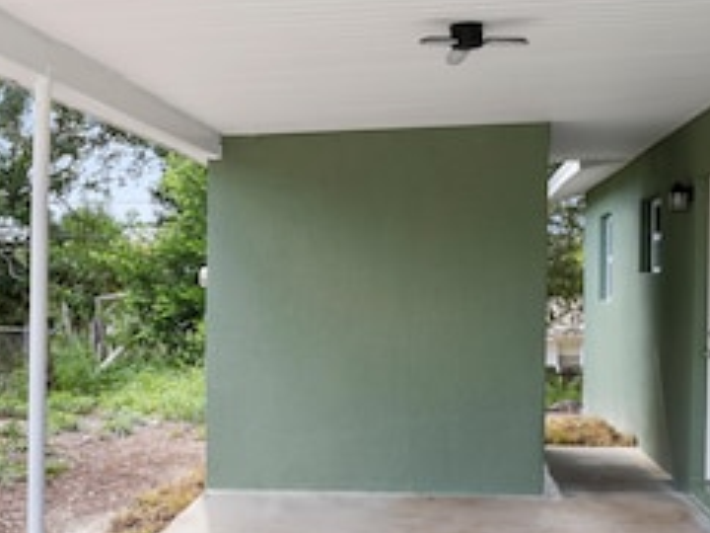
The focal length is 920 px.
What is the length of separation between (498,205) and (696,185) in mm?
1337

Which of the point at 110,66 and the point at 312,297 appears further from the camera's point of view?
the point at 312,297

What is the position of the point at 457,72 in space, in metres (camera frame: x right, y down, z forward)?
(0.53, -0.97, 4.66)

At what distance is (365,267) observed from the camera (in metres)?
6.32

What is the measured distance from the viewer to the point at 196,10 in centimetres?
362

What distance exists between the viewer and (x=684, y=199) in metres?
6.14

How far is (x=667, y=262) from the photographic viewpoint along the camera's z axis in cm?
683

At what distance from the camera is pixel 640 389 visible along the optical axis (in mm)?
7693

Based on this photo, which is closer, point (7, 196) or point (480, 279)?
point (480, 279)

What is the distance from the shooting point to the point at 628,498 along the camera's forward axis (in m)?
6.00

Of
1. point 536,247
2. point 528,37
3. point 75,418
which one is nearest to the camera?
point 528,37

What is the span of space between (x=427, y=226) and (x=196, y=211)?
847 centimetres

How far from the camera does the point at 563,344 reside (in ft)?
46.8

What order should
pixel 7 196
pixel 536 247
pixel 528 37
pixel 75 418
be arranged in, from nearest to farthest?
pixel 528 37
pixel 536 247
pixel 75 418
pixel 7 196

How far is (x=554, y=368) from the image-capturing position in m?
13.8

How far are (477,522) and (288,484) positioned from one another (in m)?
1.53

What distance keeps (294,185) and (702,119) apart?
9.13 ft

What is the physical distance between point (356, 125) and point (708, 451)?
314 centimetres

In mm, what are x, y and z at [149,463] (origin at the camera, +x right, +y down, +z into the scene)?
(-1804, 1768, 8318)

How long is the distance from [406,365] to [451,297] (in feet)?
1.82

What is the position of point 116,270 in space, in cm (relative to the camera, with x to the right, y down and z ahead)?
(-353, 9, 1420)

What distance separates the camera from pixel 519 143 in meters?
6.10

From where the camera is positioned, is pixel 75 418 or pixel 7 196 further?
pixel 7 196
